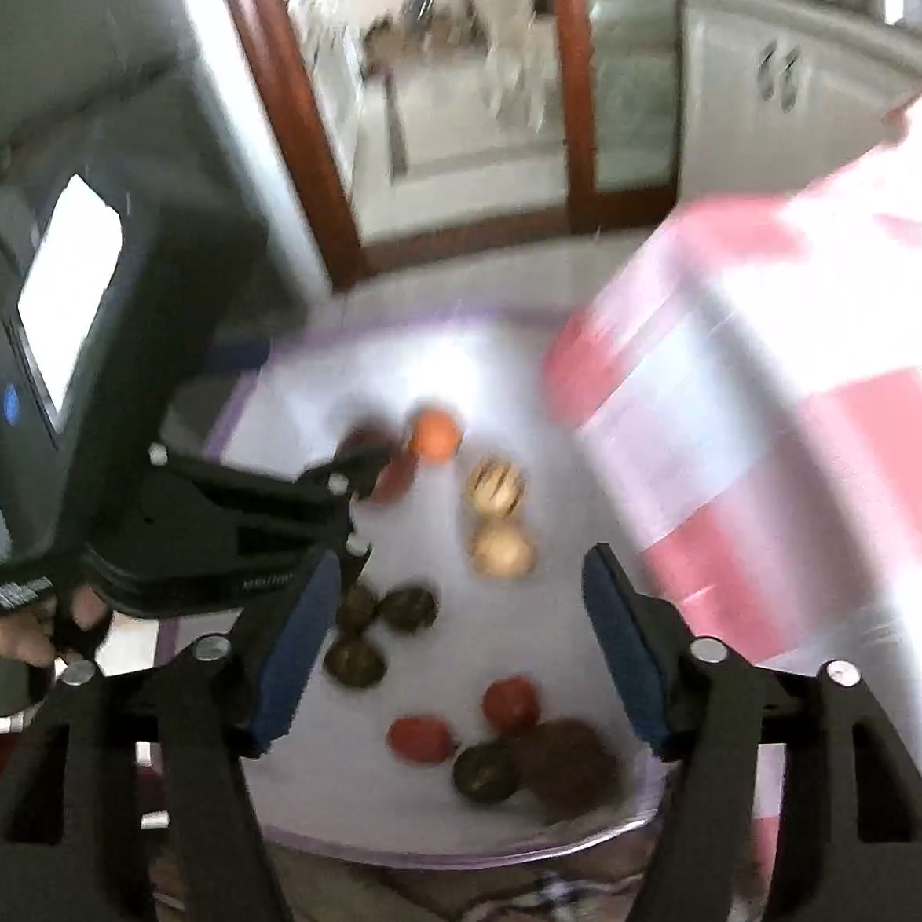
With the gripper opened to 80 mm, will the small orange at (x=438, y=435) fit between the fingers?
Answer: yes
Ranking the small orange at (x=438, y=435) and the red fruit at (x=512, y=708) by distance from the camera, which comes out farther?
Answer: the small orange
